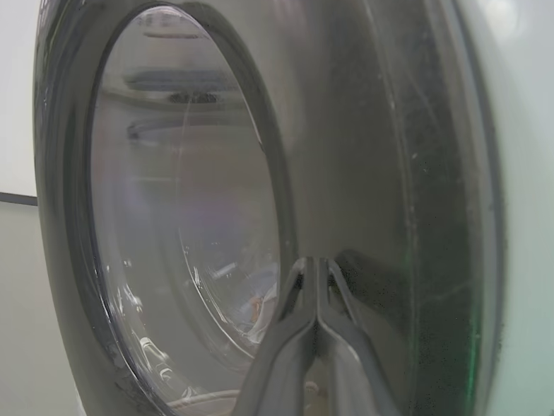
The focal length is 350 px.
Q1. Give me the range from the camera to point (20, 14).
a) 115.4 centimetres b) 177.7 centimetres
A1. a

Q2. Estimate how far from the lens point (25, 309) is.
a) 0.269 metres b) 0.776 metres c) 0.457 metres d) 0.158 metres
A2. b

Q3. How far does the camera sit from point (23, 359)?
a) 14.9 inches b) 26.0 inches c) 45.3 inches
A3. b

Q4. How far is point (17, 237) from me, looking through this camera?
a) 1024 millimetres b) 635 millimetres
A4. a

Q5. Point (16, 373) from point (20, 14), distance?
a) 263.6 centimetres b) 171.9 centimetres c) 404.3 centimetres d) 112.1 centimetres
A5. d

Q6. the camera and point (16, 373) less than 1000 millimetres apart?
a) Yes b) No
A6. a

